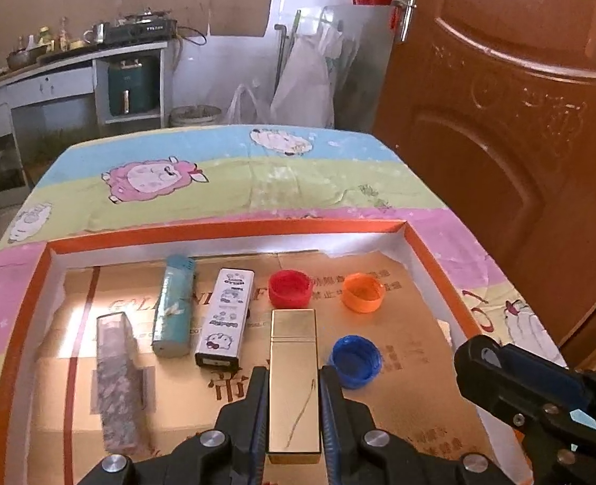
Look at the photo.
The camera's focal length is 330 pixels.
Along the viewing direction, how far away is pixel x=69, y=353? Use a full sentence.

Pixel x=69, y=353 sits 160mm from the camera.

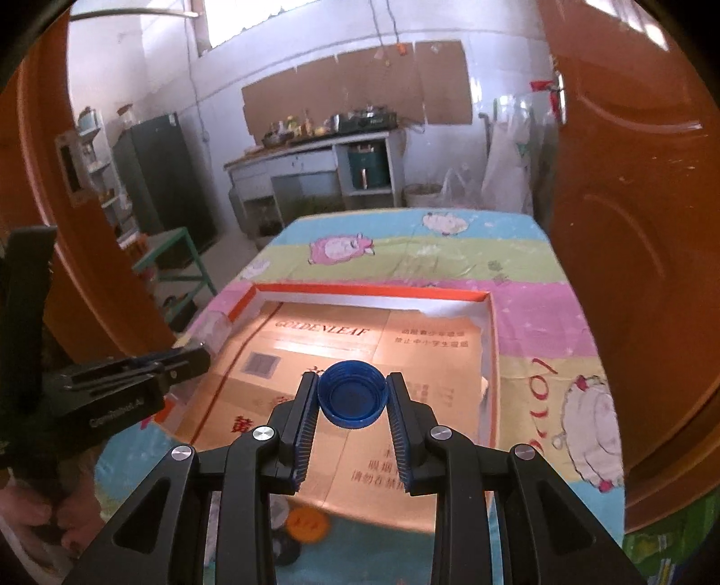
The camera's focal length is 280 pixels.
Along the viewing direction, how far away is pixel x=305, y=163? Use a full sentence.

Pixel x=305, y=163 sits 1532mm from the camera.

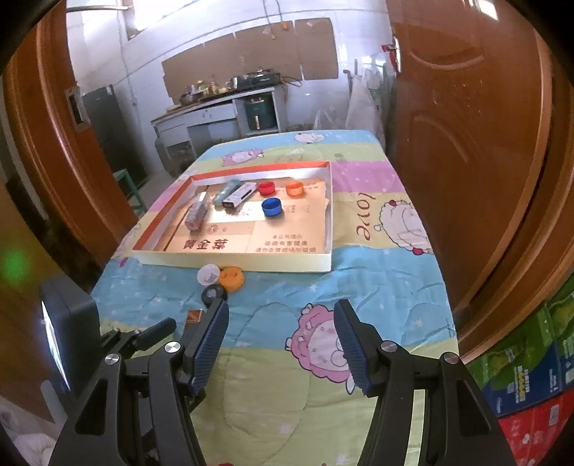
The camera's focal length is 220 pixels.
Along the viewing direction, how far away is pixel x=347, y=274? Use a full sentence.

Pixel x=347, y=274 sits 241mm from the camera.

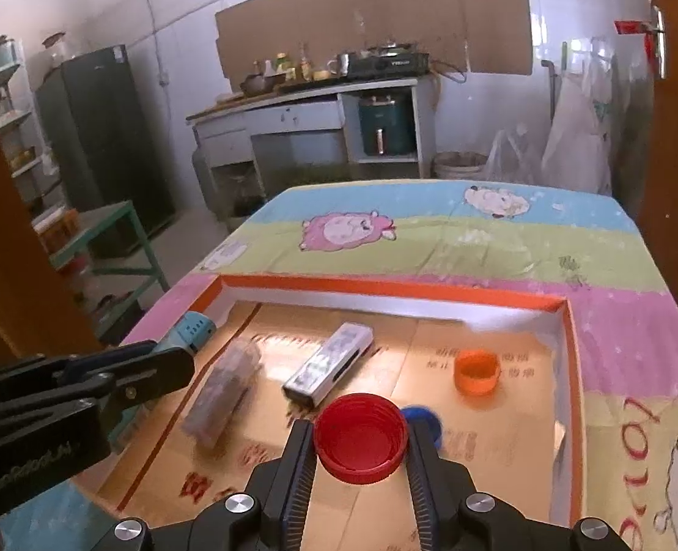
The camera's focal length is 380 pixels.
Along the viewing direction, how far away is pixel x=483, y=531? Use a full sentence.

Pixel x=483, y=531 sits 58mm from the camera.

